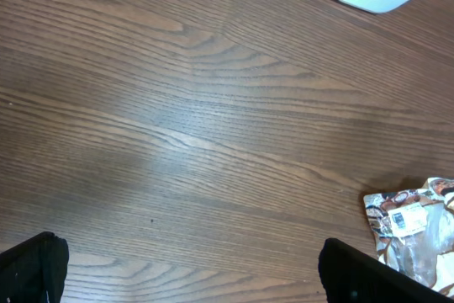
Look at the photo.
How far in front of the end effector tip, along its axis, is the white barcode label at pixel 406,215?
=> 22.9 centimetres.
For alignment with the white barcode label at pixel 406,215, is a rightward move of the end effector required?
=> Yes.
